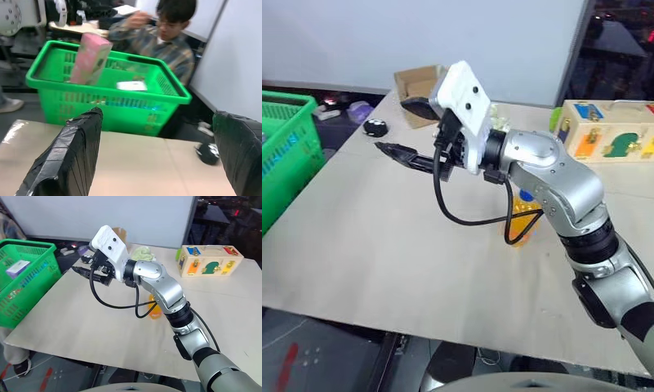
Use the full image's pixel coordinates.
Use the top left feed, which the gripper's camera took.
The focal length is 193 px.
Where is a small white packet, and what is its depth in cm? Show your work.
Position in the image: (130, 85)
Edges: (116, 86), (146, 86)
Apparent size = 146 − 116 = 30 px
Actual size ≈ 10.8 cm
Depth = focal length × actual size / apparent size = 193 × 10.8 / 30 = 69.5 cm
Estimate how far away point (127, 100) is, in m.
0.529
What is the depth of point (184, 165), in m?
0.488
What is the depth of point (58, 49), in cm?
64.9
